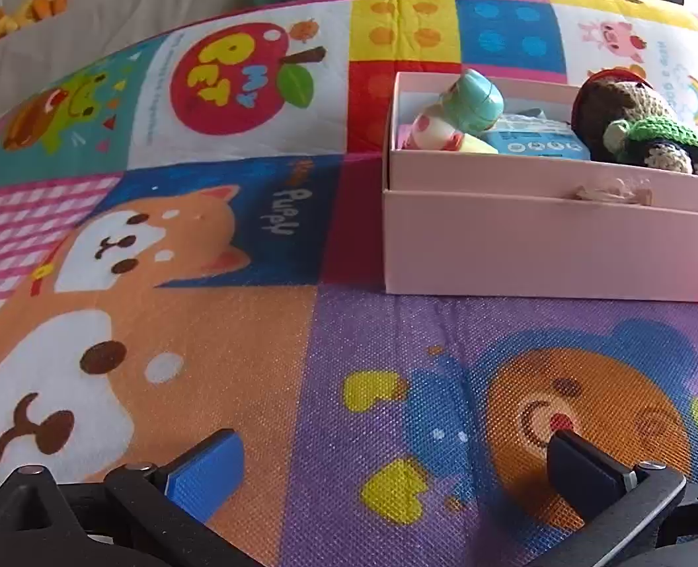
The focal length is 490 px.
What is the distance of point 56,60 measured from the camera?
984mm

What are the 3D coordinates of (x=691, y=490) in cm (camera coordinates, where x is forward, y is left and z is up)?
(7.6, -6.9, -4.1)

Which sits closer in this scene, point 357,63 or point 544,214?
point 544,214

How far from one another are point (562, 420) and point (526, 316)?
0.061m

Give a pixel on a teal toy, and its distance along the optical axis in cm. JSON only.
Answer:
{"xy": [474, 97], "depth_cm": 21.9}

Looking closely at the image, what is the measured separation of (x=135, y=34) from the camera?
0.958 metres

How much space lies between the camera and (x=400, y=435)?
0.517ft

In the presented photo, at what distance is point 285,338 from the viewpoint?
203 mm

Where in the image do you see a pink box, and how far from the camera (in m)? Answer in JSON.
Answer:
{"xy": [570, 242], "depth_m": 0.199}

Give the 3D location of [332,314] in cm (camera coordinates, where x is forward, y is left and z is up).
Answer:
(21.6, 0.7, -1.3)

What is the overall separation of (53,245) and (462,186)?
0.914 feet

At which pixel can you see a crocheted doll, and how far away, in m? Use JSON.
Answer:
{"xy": [642, 130], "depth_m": 0.204}

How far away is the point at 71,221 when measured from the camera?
1.113ft

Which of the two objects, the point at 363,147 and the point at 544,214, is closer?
the point at 544,214

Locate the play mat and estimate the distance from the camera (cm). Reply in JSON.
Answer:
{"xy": [193, 345], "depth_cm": 20.2}

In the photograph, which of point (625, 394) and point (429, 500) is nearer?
point (429, 500)

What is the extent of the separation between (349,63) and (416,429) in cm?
34.7

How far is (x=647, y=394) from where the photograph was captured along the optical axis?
16.3 centimetres

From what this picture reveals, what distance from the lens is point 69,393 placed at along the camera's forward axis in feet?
0.586

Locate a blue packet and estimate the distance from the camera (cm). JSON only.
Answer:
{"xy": [537, 143], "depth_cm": 22.8}

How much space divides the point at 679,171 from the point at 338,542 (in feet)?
0.684

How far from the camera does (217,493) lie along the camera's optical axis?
0.405 ft
